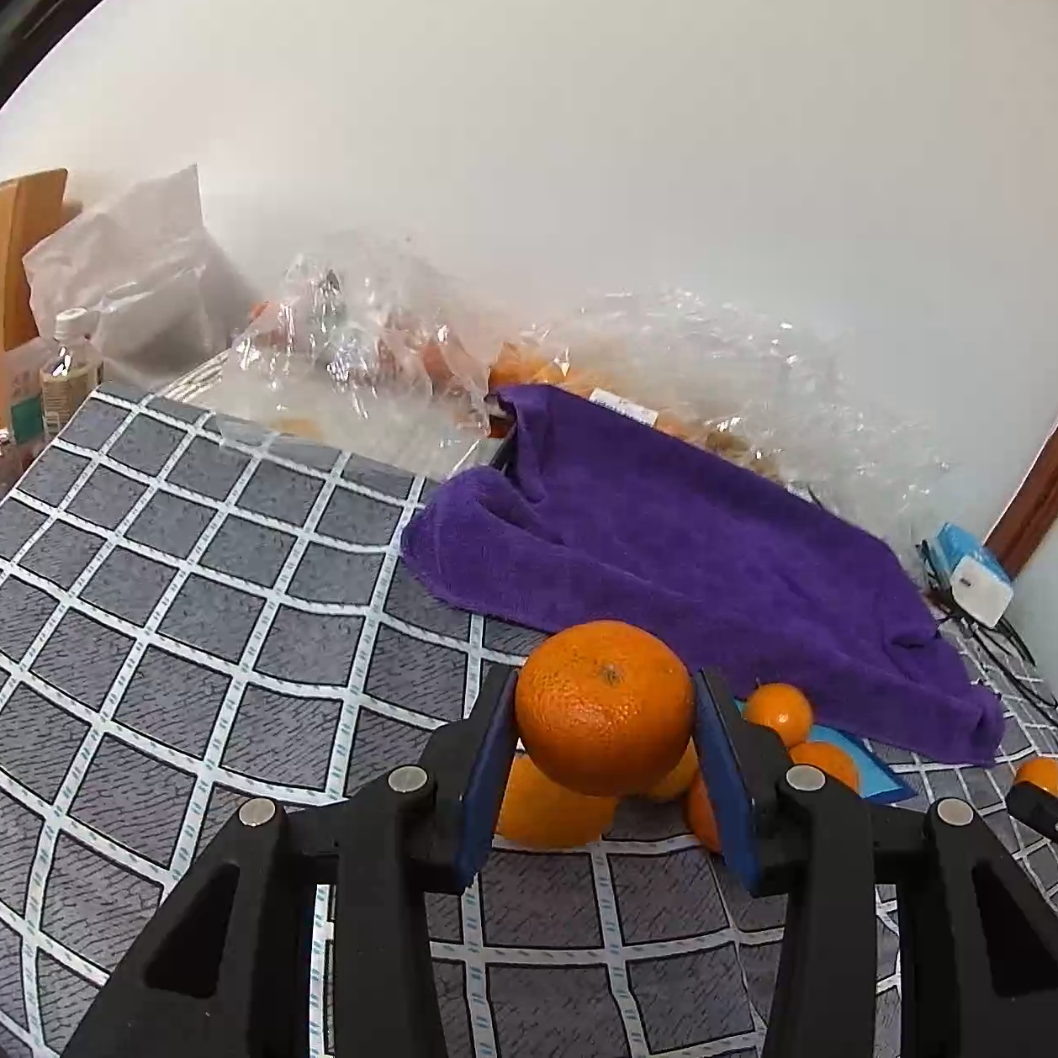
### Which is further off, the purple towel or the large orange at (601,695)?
the purple towel

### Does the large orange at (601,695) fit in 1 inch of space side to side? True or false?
false

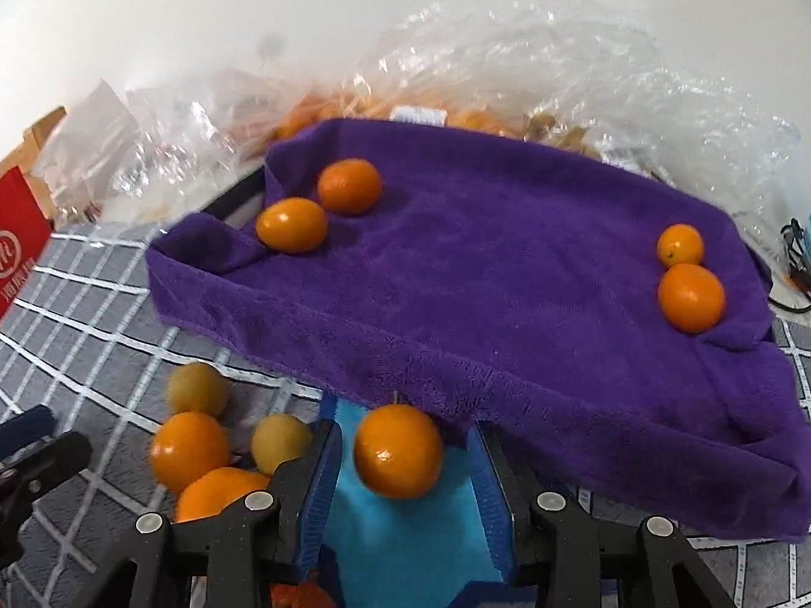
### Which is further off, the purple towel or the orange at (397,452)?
the purple towel

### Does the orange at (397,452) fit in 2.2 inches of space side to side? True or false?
true

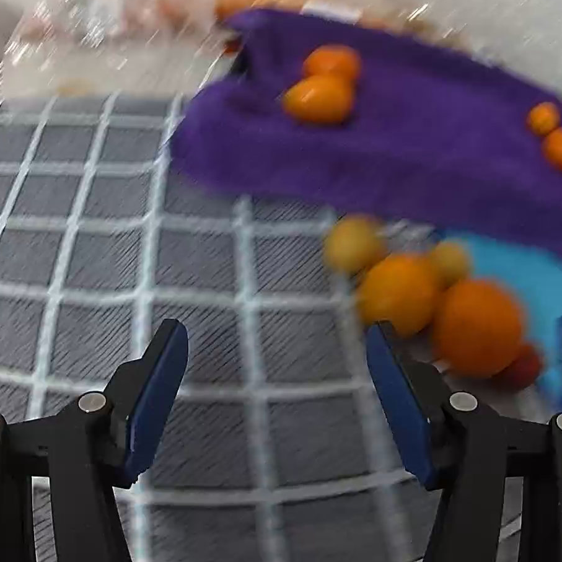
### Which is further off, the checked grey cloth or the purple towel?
the purple towel

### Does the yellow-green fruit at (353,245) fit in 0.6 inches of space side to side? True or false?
false

